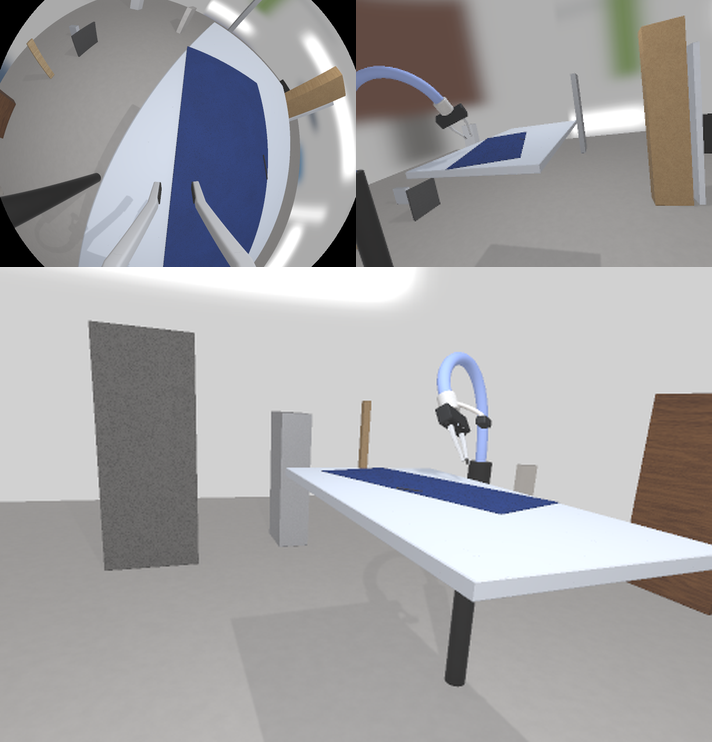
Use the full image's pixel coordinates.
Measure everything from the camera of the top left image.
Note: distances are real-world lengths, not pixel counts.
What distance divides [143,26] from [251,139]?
95.67 inches

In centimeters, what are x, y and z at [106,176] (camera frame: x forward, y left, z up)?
(13.3, 9.8, -5.9)

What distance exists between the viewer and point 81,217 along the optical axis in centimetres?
67.3

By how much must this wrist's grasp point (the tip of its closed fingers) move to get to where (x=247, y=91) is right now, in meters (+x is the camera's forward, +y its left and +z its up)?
(0.171, -0.197, 0.164)

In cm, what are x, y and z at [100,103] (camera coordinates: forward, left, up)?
(100.3, 79.0, 30.7)

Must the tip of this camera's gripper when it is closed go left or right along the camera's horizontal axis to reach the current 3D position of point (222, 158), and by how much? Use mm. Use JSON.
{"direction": "right", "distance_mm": 81}

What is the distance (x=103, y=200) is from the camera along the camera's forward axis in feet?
0.403

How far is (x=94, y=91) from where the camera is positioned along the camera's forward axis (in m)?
1.000

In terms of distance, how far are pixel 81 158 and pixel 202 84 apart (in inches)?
46.89

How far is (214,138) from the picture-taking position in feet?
0.655

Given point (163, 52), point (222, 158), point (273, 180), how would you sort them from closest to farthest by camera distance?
point (222, 158), point (273, 180), point (163, 52)

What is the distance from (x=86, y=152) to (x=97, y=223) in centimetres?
106.3

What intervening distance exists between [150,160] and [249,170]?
20.7 centimetres

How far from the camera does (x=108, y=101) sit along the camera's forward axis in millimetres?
1035

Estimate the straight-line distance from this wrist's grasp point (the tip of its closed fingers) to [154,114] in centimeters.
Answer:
11.1

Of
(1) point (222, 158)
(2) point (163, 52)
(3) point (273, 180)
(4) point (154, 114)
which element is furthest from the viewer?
(2) point (163, 52)

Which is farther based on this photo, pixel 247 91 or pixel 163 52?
pixel 163 52

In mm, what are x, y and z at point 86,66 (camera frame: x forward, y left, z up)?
(997, 1165, 851)

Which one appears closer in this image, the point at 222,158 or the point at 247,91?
the point at 222,158

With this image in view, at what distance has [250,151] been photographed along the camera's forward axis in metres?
0.226

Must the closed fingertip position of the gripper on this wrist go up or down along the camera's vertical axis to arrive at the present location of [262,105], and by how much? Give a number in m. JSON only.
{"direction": "up", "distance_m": 0.135}

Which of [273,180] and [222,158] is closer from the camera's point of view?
[222,158]

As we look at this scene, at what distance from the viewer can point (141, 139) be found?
0.528ft

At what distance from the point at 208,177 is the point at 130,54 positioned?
1682 millimetres

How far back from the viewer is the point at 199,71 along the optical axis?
8.92 inches

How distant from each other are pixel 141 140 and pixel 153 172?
49 millimetres

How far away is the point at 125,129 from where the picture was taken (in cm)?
104.2
